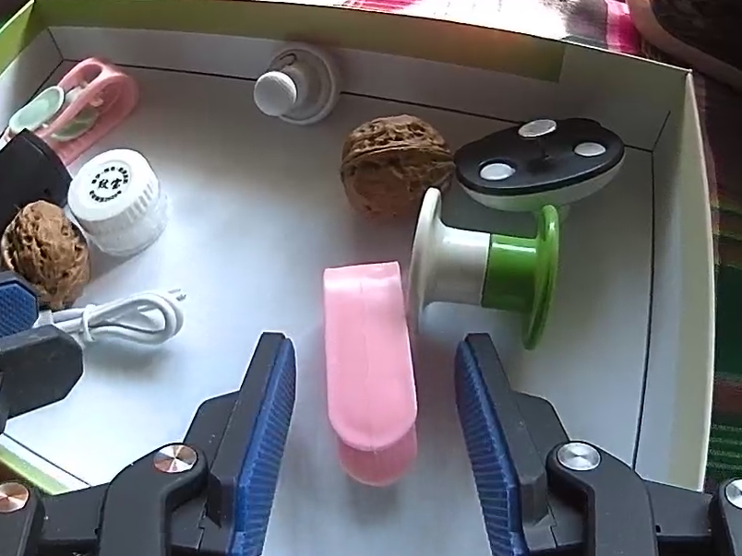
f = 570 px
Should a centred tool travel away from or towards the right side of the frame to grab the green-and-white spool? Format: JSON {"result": "towards"}
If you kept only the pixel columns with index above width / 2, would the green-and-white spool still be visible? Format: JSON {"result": "yes"}
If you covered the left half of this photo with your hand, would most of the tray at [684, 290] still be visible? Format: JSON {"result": "yes"}
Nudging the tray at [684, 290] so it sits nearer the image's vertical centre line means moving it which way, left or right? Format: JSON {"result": "left"}
